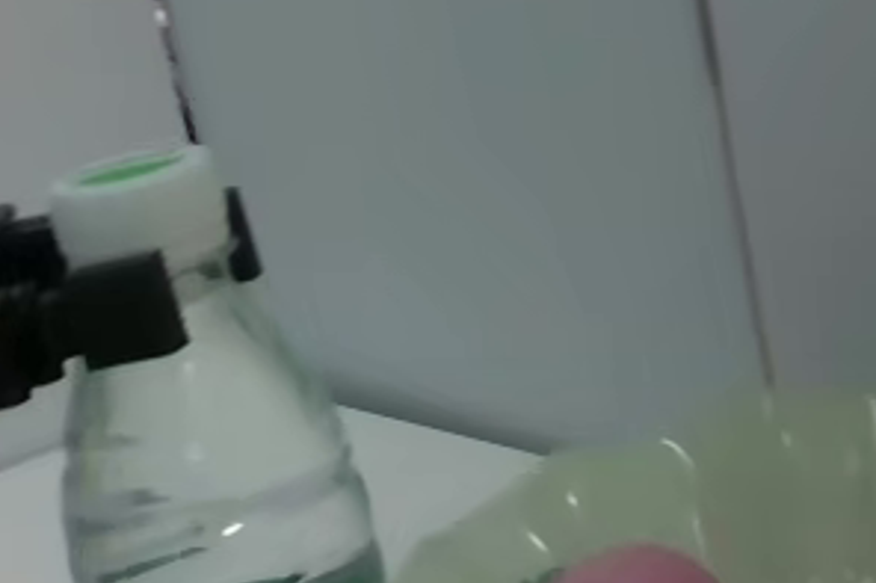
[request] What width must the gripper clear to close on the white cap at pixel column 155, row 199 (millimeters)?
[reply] 35 mm
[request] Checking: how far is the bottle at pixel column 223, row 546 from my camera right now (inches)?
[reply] 14.5 in
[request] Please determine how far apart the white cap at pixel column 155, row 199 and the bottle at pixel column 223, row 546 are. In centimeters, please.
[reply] 7.3 cm
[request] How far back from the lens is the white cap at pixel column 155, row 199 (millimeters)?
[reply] 369 mm
